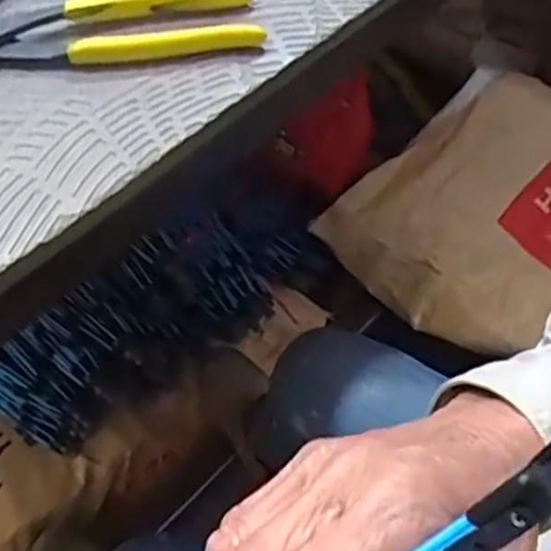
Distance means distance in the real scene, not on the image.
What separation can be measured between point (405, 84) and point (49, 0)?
781 millimetres

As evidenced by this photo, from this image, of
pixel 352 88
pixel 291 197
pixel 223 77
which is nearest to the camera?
pixel 223 77

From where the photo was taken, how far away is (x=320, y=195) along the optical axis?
0.89 meters

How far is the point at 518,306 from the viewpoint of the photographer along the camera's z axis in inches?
36.62

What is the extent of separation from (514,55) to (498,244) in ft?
1.58

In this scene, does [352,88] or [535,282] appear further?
[535,282]

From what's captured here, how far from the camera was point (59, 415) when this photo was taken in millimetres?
770

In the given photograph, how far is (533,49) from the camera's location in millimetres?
1212

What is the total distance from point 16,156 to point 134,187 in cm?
6.1

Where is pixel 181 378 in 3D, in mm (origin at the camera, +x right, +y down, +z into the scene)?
(-121, 131, 880)

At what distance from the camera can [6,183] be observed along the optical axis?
1.099 feet

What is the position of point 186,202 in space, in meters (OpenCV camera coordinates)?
(-0.115, -0.094, 0.891)

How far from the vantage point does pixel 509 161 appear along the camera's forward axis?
89.4 centimetres

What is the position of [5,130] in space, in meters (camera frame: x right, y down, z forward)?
(-0.138, -0.074, 0.353)

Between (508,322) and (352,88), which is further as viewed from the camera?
(508,322)

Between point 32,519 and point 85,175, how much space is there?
595mm

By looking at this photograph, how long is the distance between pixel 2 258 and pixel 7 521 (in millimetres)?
591

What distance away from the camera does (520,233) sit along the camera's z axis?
36.53 inches

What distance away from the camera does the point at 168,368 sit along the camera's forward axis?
0.78 meters

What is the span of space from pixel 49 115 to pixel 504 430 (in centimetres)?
26.8

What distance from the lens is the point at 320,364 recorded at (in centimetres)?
52.6

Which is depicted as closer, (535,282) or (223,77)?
(223,77)

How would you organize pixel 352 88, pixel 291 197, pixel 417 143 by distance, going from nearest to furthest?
pixel 352 88
pixel 417 143
pixel 291 197
